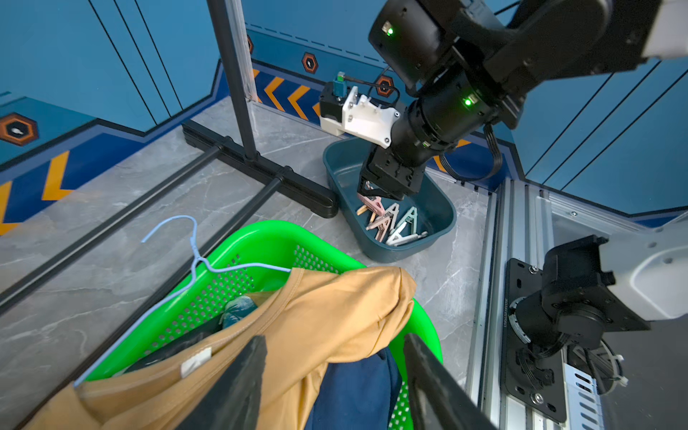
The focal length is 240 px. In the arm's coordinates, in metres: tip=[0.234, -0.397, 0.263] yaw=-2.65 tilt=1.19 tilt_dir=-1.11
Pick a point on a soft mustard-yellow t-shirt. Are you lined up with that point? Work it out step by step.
Soft mustard-yellow t-shirt: at (335, 305)
Spot straight below the gripper: (324, 396)
Error right in the picture: about 0.009 m
Error up in the picture: about 0.065 m
Picture right, in the arm's axes = (cos(yaw), sin(yaw)) = (cos(-2.65), sin(-2.65)) = (-0.882, -0.472)
Picture up, in the arm's axes = (-sin(yaw), cos(yaw)) = (0.472, -0.882)
Move = error right * picture right + error up * picture up = 0.009 * (-0.882, -0.472) + 0.065 * (0.472, -0.882) = (0.023, -0.062) m
New position = tip + move = (0.234, -0.397) + (0.023, -0.062) = (0.257, -0.459) m
Distance to move = sqrt(0.023^2 + (-0.062)^2) = 0.066 m
Lined up (within 0.02 m)? 0.066 >= 0.02, so no
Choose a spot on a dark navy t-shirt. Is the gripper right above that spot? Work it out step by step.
Dark navy t-shirt: at (353, 387)
Spot straight below the gripper: (324, 396)
Error right in the picture: about 0.027 m
Error up in the picture: about 0.006 m
Picture right, in the arm's axes = (cos(yaw), sin(yaw)) = (cos(-2.65), sin(-2.65)) = (-0.882, -0.472)
Picture up, in the arm's axes = (-sin(yaw), cos(yaw)) = (0.472, -0.882)
Move = error right * picture right + error up * picture up = 0.027 * (-0.882, -0.472) + 0.006 * (0.472, -0.882) = (-0.021, -0.018) m
New position = tip + move = (0.234, -0.397) + (-0.021, -0.018) = (0.213, -0.415) m
Distance to move = sqrt((-0.021)^2 + (-0.018)^2) = 0.028 m
Lined up (within 0.02 m)? 0.028 >= 0.02, so no
